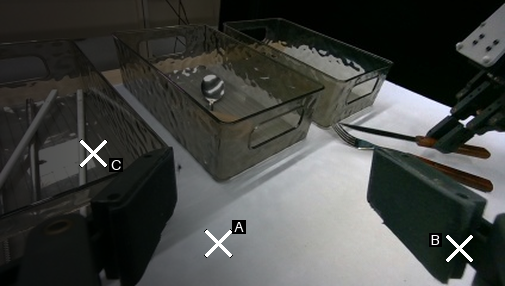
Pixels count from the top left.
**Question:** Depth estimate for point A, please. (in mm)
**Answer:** 218 mm

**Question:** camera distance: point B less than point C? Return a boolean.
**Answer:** true

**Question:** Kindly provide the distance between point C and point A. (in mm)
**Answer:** 170 mm

